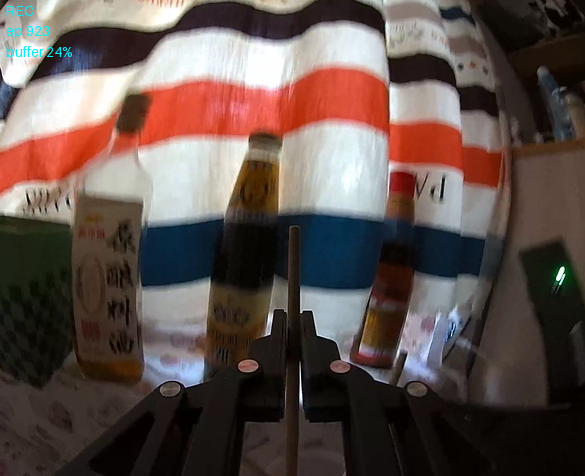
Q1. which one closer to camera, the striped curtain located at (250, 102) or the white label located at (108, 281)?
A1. The white label.

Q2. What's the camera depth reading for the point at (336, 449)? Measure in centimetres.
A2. 18.1cm.

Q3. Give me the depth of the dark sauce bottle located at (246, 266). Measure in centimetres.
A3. 21.5cm.

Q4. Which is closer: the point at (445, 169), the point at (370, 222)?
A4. The point at (370, 222).

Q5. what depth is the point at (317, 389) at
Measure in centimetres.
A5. 6.9cm.

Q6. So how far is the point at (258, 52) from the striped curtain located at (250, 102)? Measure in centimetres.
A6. 6.5cm.

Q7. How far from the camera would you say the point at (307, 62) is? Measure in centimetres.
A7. 21.1cm.

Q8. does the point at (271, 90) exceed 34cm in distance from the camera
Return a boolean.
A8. False

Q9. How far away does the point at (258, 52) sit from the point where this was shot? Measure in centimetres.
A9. 22.1cm.

